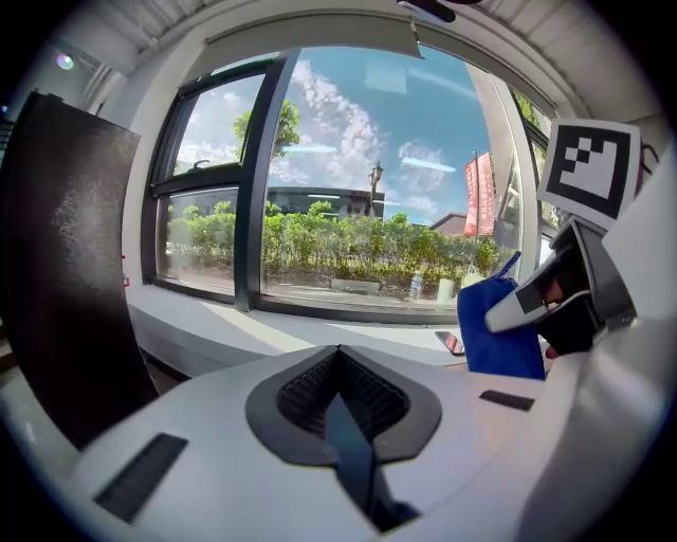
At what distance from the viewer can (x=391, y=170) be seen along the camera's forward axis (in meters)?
0.708

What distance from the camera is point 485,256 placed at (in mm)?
764

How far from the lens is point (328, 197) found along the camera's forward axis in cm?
73.7

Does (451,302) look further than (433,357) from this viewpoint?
Yes

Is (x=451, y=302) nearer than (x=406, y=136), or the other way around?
(x=406, y=136)

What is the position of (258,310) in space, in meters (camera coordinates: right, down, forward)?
(-0.383, 0.207, 0.721)

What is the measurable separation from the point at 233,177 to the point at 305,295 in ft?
2.323

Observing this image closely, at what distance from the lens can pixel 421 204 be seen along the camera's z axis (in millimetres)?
731

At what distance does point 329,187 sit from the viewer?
0.729 m

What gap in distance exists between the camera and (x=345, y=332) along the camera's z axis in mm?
619

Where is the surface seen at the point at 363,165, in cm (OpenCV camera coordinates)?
(12.9, -50.8, 70.7)

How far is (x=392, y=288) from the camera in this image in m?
0.801

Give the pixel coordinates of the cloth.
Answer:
(496,330)

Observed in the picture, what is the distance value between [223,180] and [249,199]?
24.1cm

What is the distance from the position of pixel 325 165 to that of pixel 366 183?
0.731ft

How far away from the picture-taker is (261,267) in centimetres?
78.2

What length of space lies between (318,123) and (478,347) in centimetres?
103.8

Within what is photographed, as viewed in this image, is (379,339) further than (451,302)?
No
